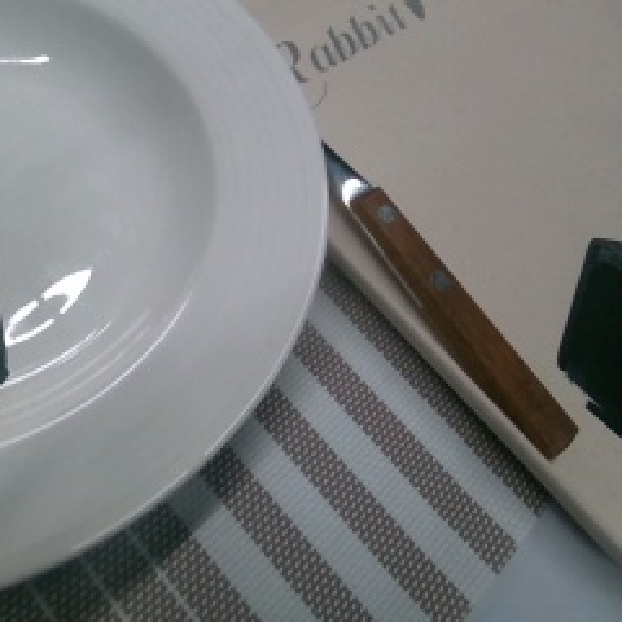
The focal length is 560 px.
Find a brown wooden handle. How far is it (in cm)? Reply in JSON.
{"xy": [488, 358], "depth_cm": 16.8}
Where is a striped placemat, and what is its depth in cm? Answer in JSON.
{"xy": [353, 517], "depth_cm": 15.7}
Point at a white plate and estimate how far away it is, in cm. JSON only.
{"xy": [79, 130], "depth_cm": 18.7}
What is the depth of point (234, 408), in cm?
12.9
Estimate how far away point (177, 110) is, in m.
0.178
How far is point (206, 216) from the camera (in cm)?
16.3
